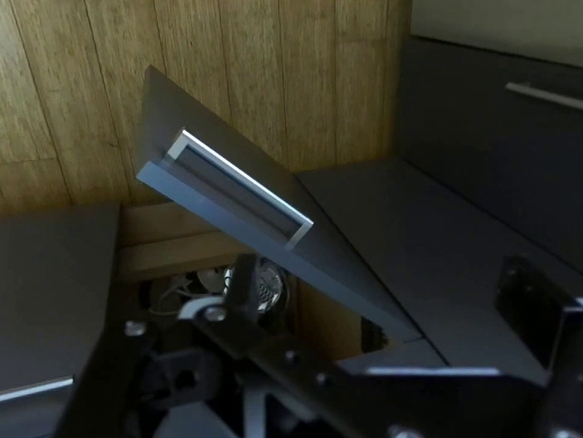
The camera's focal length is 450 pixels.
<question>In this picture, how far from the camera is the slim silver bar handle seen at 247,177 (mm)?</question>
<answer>I'd estimate 436 mm.</answer>
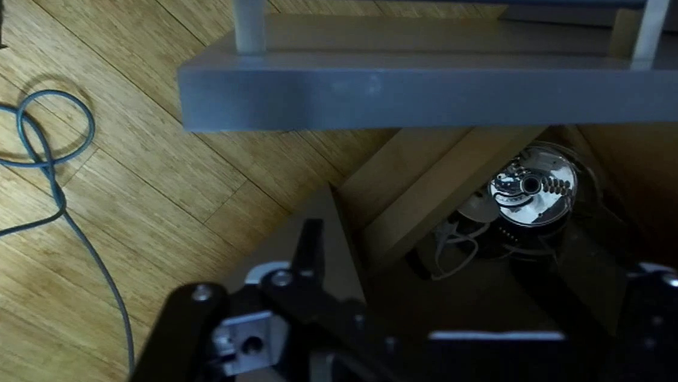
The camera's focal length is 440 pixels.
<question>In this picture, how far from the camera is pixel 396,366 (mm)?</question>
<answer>I'd estimate 78 mm.</answer>
